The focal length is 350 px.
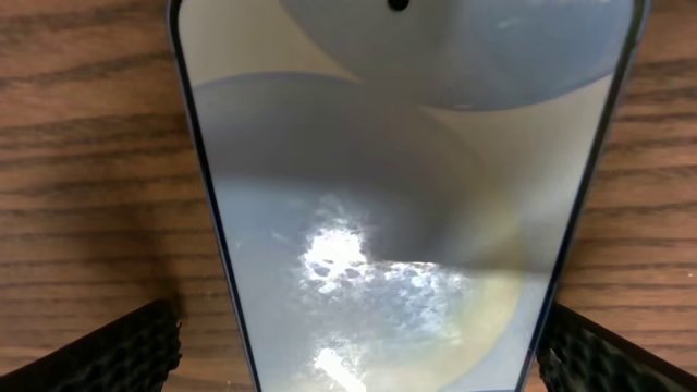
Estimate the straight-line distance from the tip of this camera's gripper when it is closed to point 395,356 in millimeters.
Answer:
17

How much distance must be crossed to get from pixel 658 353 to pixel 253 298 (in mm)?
116

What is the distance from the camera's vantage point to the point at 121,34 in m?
0.066

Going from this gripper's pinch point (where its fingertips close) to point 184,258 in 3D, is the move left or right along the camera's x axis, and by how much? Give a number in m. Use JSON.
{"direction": "left", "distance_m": 0.041}

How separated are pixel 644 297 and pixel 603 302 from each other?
0.010 meters

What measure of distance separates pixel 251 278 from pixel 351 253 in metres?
0.026

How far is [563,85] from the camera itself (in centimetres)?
6.3

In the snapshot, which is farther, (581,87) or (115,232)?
(115,232)

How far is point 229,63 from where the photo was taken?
6.2 cm

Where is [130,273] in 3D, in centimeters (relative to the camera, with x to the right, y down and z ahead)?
(-5.8, 2.0, 9.3)

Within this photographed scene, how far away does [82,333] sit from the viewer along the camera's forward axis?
10.6 cm

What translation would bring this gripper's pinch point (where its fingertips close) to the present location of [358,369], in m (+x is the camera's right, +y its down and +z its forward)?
(0.004, 0.015, 0.003)

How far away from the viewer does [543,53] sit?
60 millimetres

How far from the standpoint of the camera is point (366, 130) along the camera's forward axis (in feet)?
0.221

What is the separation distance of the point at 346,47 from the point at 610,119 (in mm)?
54

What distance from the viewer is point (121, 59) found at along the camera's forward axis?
0.222 ft

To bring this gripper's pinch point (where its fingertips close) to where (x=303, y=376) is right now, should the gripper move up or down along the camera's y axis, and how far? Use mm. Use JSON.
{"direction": "down", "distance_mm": 18}

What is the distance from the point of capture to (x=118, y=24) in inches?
2.55

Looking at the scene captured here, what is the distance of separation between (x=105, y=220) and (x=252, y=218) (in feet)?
0.127

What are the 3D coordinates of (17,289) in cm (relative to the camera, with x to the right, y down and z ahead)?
(-9.2, 2.6, 9.8)

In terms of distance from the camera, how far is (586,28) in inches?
2.29

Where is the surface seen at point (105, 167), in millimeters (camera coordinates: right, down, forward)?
(-55, -7, 78)

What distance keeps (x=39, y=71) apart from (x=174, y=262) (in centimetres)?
5.0
